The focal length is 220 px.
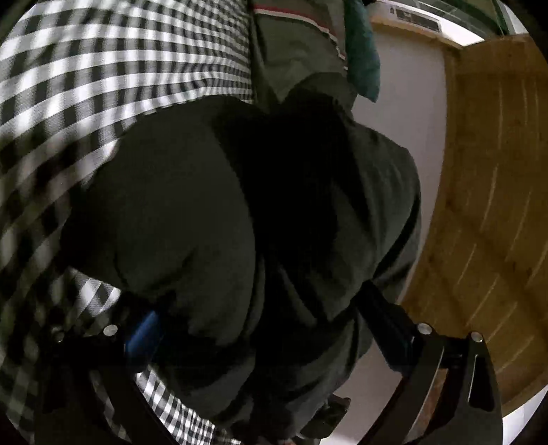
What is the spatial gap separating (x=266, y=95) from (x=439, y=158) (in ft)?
3.938

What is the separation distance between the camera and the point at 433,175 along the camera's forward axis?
98.7 centimetres

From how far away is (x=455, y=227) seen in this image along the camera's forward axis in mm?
886

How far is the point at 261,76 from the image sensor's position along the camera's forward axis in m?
0.243

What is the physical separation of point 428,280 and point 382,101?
1.132 metres

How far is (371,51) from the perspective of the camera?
487 mm

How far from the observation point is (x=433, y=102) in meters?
0.815

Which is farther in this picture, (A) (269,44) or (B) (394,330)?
(A) (269,44)

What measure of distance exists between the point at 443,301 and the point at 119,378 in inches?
57.09

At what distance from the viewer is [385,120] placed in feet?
3.058

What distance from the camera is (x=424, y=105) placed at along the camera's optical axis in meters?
0.839

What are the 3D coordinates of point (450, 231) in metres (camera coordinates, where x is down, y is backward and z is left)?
(0.050, -0.930, -1.011)

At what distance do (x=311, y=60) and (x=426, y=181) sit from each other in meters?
1.129

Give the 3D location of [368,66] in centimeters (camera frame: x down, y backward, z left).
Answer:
(-52.6, -53.5, -31.9)

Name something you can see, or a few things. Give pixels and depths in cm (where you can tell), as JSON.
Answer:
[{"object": "black-and-white checked bed cover", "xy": [79, 73]}, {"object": "large dark garment", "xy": [209, 210]}, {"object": "wooden panel", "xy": [489, 189]}, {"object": "teal cloth", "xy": [363, 55], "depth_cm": 50.8}]

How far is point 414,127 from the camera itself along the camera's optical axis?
2.979 ft

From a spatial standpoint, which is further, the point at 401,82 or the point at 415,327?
the point at 401,82

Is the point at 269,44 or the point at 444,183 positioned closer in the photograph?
the point at 269,44
